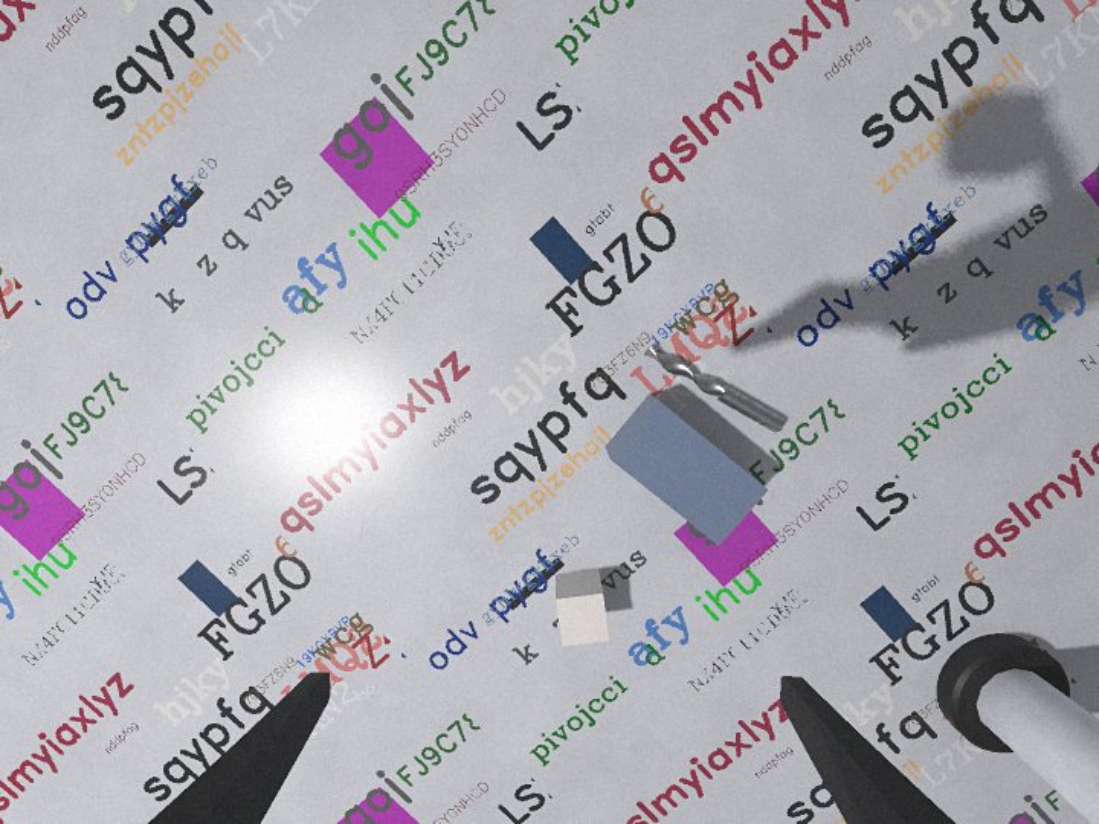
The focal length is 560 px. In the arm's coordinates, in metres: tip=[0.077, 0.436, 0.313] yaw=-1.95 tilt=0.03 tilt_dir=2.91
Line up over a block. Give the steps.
Block: at (684, 470)
Spot straight below the gripper: (553, 432)
Offset right in the image ≈ 0.089 m
Offset up in the image ≈ -0.018 m
Image right, in the arm's axes = (cos(yaw), sin(yaw)) = (cos(-1.95), sin(-1.95)) = (-0.370, -0.929)
Image up, in the arm's axes = (-sin(yaw), cos(yaw)) = (0.929, -0.370)
Move = offset right × image right + offset up × image up = 0.089 × (-0.370, -0.929) + (-0.018) × (0.929, -0.370) = (-0.050, -0.076) m
Goal = tip + move = (0.077, 0.436) + (-0.050, -0.076) = (0.027, 0.360) m
Length of the move = √((-0.050)² + (-0.076)²) = 0.091 m
Lined up already (within 0.02 m)? 0.091 ≥ 0.02, so no
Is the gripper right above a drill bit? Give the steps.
Drill bit: at (719, 391)
Spot straight below the gripper: (553, 432)
Offset right in the image ≈ 0.120 m
Offset up in the image ≈ 0.032 m
Image right, in the arm's axes = (cos(yaw), sin(yaw)) = (cos(-1.95), sin(-1.95)) = (-0.370, -0.929)
Image up, in the arm's axes = (-sin(yaw), cos(yaw)) = (0.929, -0.370)
Move = offset right × image right + offset up × image up = 0.120 × (-0.370, -0.929) + 0.032 × (0.929, -0.370) = (-0.015, -0.123) m
Goal = tip + move = (0.077, 0.436) + (-0.015, -0.123) = (0.062, 0.313) m
Length of the move = √((-0.015)² + (-0.123)²) = 0.124 m
Lined up (within 0.02 m)? 0.124 ≥ 0.02, so no
